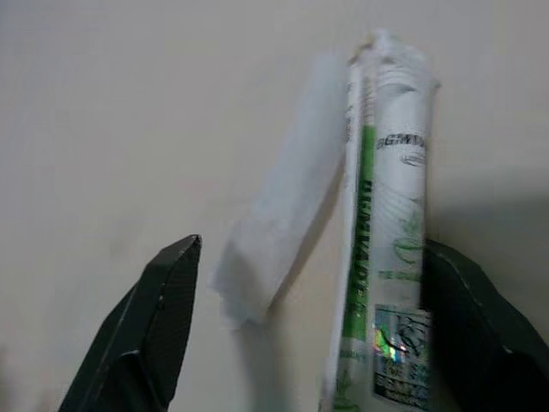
1. Camera-wise, the white scrap seen at (283, 197) or the green-printed wrapper seen at (390, 233), which is closer?
It's the green-printed wrapper.
2. Camera-wise, pixel (127, 309) or pixel (367, 93), which is closer?
It's pixel (127, 309).
3. Camera-wise, pixel (284, 355) or pixel (129, 312), which is closer?
It's pixel (129, 312).
4. What distance separates pixel (431, 73) from the camera?
Depth: 105 mm.
5. Need depth of pixel (353, 287) from the camera.
89 mm.
6. Compute the depth of pixel (528, 158) in camera coordinates.
The depth is 87 mm.
7. Measure the green-printed wrapper seen at (390, 233) to the white scrap seen at (283, 197), straight line.
I get 46 mm.
8. What is the true 3D distance from pixel (127, 309) to pixel (129, 312)?
approx 1 mm
